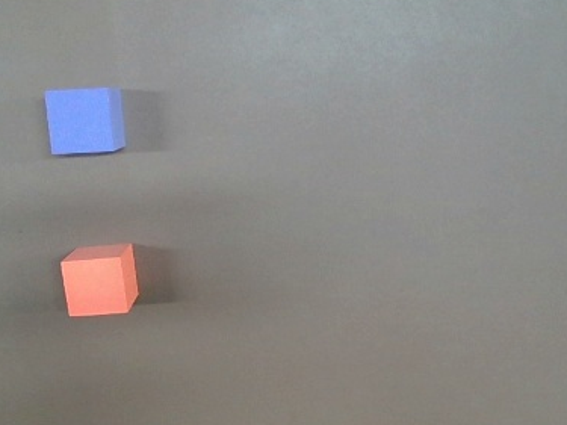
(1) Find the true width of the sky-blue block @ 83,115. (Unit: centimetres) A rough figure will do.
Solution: That'd be about 7 cm.
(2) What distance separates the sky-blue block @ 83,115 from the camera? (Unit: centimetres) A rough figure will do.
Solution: About 55 cm.
